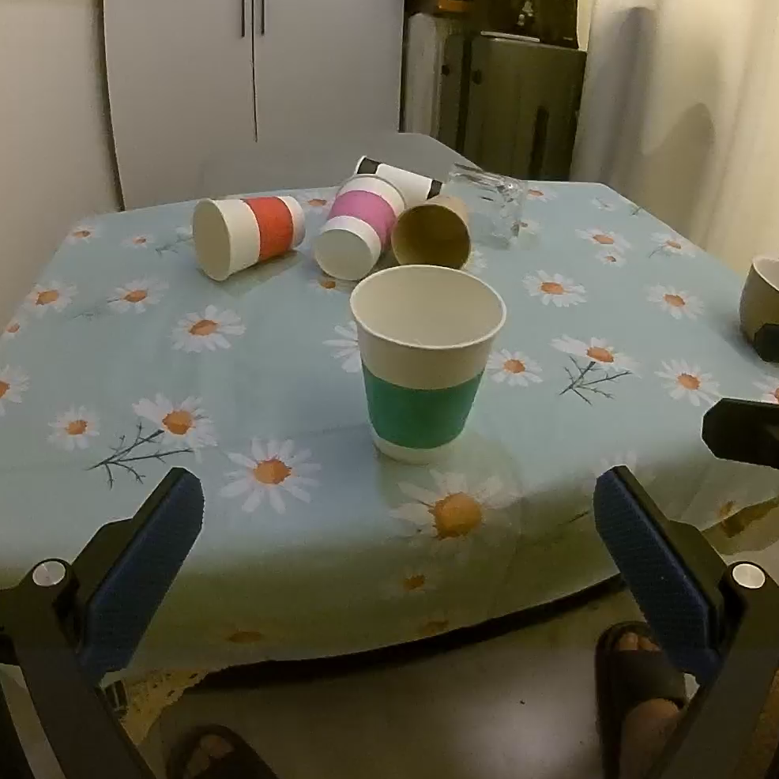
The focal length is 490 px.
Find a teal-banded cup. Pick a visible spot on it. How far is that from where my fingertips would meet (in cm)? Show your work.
Where the fingertips would meet: pixel (400, 464), depth: about 13.1 cm
Teal-banded cup: pixel (430, 323), depth: about 26.5 cm
Forward = object depth - fingertip depth = 26.5 - 13.1 = 13.4 cm
Right of the fingertips: about 1.6 cm
Down from the fingertips: about -4.2 cm
Straight-line distance = sqrt(forward^2 + right^2 + down^2) = sqrt(13.4^2 + 1.6^2 + (-4.2)^2) = 14.1 cm
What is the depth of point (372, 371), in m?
0.23
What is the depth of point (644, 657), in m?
0.45
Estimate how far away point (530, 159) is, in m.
1.27
